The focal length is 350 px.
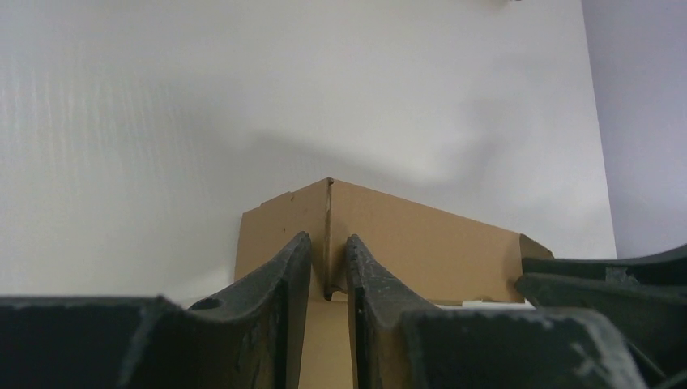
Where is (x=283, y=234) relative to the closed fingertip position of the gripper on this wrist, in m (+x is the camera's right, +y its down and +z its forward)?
(-0.023, 0.001, 0.024)

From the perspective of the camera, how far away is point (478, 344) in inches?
1.25

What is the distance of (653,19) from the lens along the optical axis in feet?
1.93

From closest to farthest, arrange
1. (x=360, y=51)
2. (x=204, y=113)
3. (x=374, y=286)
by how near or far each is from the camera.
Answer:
(x=374, y=286) < (x=204, y=113) < (x=360, y=51)

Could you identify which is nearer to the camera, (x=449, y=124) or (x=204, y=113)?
(x=204, y=113)

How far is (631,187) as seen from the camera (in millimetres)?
636

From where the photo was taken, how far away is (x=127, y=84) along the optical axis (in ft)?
0.62

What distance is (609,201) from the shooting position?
2.183ft

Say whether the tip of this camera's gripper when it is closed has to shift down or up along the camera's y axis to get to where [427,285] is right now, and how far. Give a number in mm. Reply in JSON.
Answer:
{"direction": "down", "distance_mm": 27}

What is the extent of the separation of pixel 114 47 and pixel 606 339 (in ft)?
0.77

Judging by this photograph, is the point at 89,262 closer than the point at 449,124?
Yes

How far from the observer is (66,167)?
0.17m

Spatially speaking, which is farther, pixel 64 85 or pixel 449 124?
pixel 449 124

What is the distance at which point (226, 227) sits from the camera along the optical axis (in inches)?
8.54

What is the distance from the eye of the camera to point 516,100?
449 millimetres

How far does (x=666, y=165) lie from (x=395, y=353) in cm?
78.4

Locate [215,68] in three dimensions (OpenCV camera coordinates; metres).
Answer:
(-0.080, -0.081, 0.220)

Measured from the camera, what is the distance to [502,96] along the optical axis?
427 millimetres

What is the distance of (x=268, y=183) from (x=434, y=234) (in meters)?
0.11

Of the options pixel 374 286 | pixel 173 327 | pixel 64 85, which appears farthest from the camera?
pixel 64 85

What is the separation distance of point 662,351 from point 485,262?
96 millimetres

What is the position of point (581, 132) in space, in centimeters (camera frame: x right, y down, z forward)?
(39.4, -10.6, 57.0)

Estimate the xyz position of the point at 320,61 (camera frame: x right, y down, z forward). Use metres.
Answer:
(-0.017, -0.104, 0.269)

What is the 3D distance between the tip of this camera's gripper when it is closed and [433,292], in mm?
67

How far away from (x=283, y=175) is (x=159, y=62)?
10.0 centimetres

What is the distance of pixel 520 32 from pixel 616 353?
0.54 meters

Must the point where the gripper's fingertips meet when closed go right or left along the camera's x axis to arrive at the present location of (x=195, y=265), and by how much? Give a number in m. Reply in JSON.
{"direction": "left", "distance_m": 0.080}
